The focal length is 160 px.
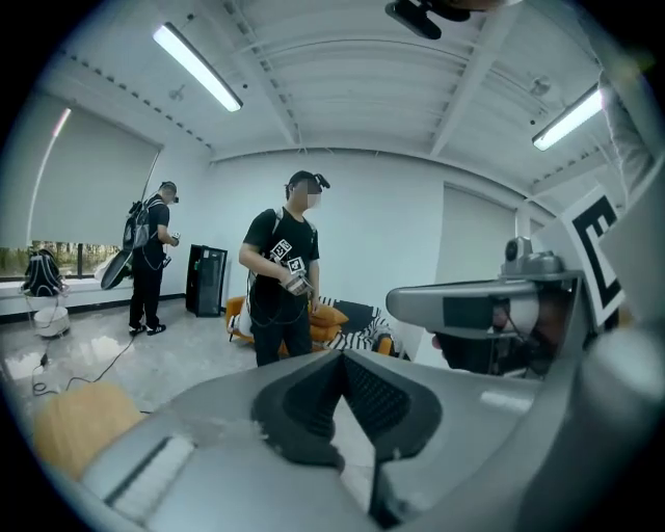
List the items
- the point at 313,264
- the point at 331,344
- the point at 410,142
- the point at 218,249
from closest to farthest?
the point at 313,264 < the point at 331,344 < the point at 410,142 < the point at 218,249

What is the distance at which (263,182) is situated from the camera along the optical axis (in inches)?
81.21

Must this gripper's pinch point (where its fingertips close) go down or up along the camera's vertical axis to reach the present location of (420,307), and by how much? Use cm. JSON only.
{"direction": "up", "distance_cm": 2.8}

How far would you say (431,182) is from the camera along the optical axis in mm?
1731

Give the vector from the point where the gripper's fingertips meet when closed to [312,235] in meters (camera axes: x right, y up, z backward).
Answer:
(-0.179, 0.290, -0.890)

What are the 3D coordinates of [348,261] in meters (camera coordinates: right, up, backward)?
(0.126, 0.124, -1.914)

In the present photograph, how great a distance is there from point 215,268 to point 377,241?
230.7cm

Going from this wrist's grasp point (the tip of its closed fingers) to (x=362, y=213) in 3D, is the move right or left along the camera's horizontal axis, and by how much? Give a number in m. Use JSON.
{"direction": "right", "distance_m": 0.289}

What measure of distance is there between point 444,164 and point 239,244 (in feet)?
10.501

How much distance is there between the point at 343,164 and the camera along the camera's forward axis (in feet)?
6.213

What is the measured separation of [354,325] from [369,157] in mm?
2203

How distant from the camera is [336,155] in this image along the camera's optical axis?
6.244ft

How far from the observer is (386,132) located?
1.564 metres

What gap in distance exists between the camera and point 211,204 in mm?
2201

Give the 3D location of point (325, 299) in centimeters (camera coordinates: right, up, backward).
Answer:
(-15.5, -35.1, -190.2)

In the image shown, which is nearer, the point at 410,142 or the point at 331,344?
the point at 331,344

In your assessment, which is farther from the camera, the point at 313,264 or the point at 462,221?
the point at 462,221

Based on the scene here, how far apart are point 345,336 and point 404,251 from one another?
119.4 cm

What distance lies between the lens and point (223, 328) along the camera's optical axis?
1.730 metres

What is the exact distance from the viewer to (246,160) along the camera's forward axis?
2.108 metres

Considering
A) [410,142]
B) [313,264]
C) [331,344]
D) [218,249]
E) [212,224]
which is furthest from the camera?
[212,224]

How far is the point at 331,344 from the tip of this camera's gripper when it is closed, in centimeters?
134.1

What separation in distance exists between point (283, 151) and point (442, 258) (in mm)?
2790

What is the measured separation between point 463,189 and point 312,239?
226.5cm

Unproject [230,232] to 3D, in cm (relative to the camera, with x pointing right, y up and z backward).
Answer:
(-171.3, 62.2, -215.3)

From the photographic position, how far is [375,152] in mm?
1813
